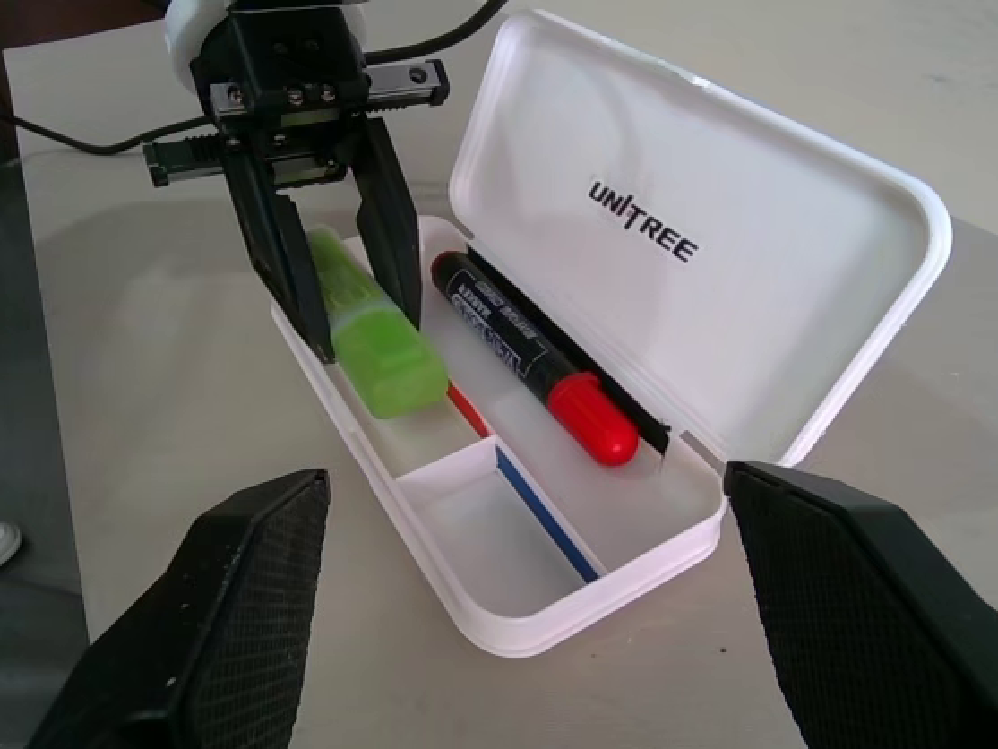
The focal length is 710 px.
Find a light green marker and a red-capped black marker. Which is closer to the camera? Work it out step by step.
Light green marker: pixel (389, 362), depth ≈ 21.7 cm
Red-capped black marker: pixel (574, 395), depth ≈ 23.9 cm
Comparison: 21.7 < 23.9
Closer: light green marker
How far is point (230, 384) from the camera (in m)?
0.282
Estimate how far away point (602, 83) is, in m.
0.245
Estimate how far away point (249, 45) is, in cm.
20.3
